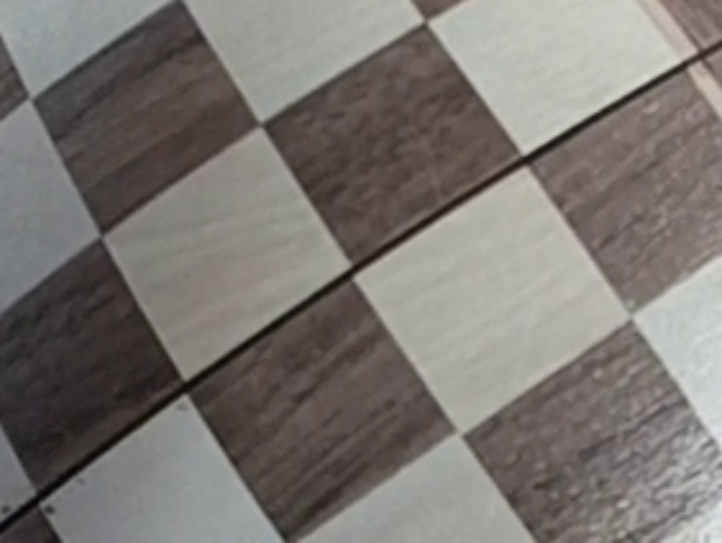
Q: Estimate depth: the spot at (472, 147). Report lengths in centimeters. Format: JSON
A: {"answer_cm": 12.9}
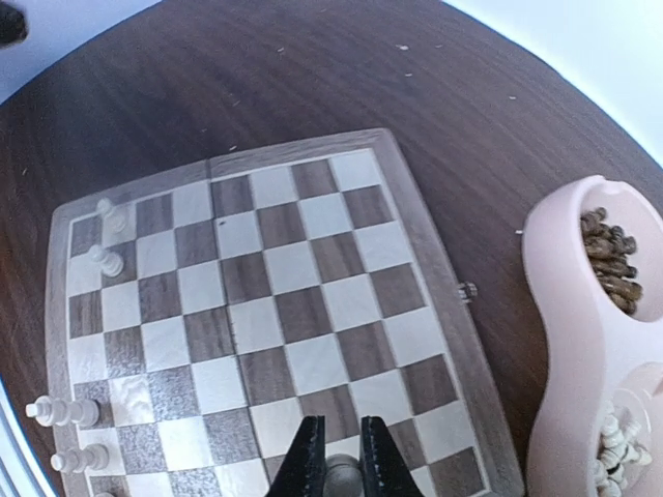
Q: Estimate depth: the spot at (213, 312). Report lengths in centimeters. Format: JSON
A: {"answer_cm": 20.0}
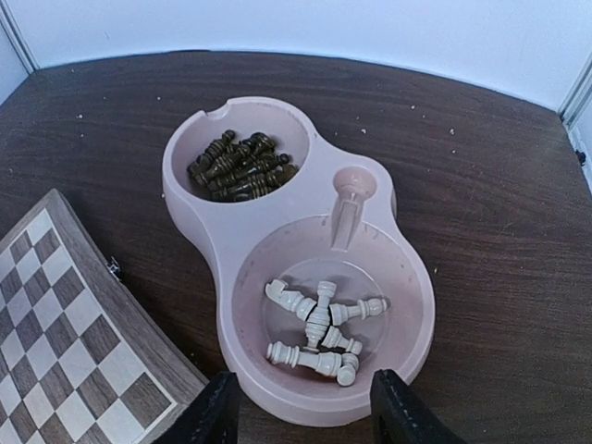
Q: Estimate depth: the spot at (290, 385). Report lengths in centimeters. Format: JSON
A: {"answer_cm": 17.0}
